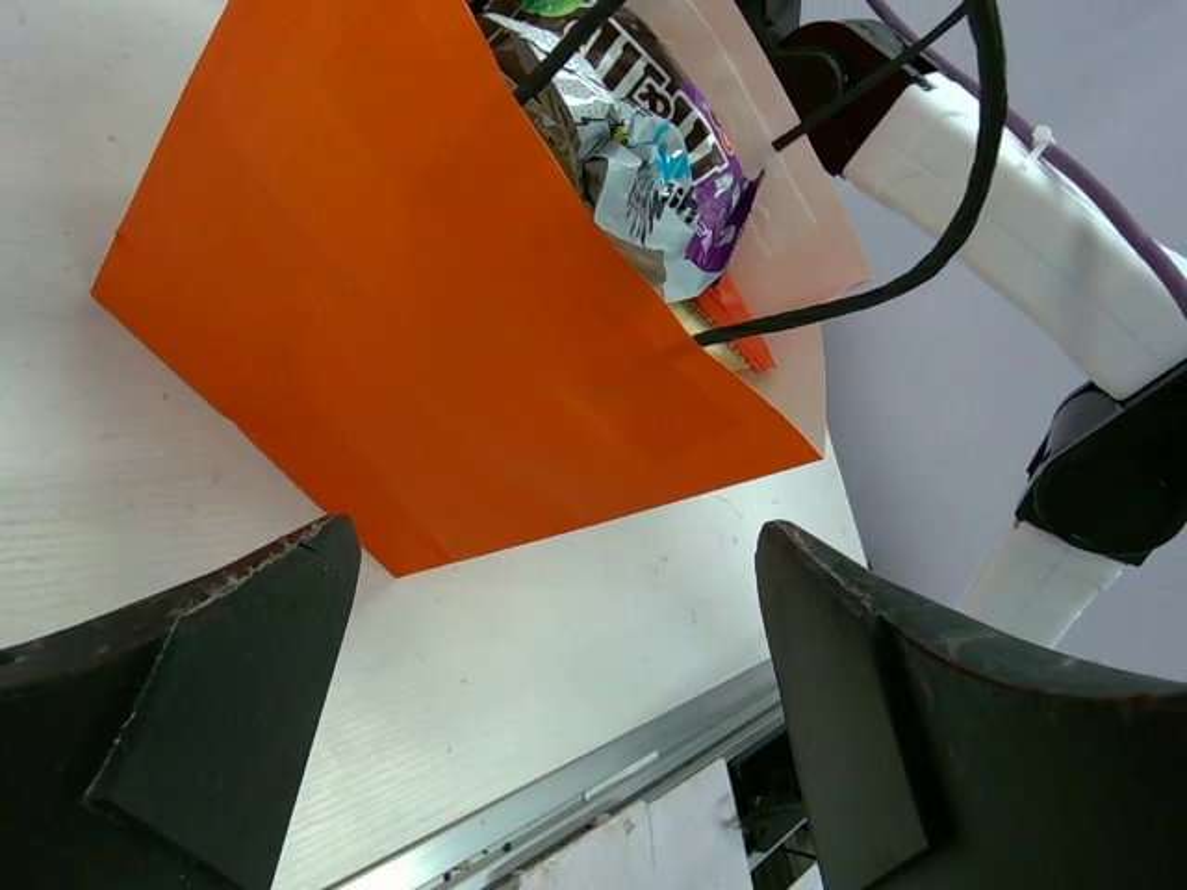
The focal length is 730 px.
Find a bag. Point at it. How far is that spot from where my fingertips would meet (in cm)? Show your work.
Where the fingertips would meet: pixel (553, 534), depth: about 14.9 cm
Bag: pixel (357, 249), depth: about 23.2 cm
Ahead = object depth - fingertip depth = 23.2 - 14.9 = 8.3 cm
Right of the fingertips: about -6.6 cm
Down from the fingertips: about -8.2 cm
Straight-line distance = sqrt(ahead^2 + right^2 + down^2) = sqrt(8.3^2 + (-6.6)^2 + (-8.2)^2) = 13.4 cm
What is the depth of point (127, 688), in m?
0.076
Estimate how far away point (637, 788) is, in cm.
48.7
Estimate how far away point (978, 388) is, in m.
0.749
